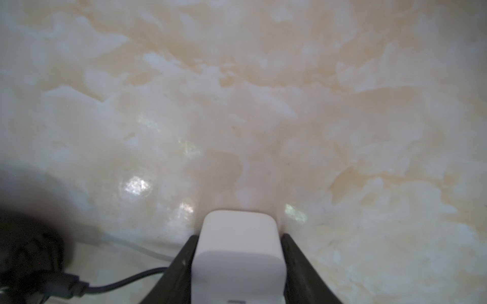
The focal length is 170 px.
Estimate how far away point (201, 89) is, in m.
0.076
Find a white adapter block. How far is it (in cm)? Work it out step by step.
Position in the image: (239, 264)
Opposite edges: (193, 257), (283, 257)
Size in the image = 283 - 193 = 90 px
True size ≈ 3.7 cm
Depth = focal length * true size / size in the image = 170 * 3.7 / 90 = 7.0 cm
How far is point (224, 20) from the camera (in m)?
0.069
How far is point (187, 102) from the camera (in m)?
0.077
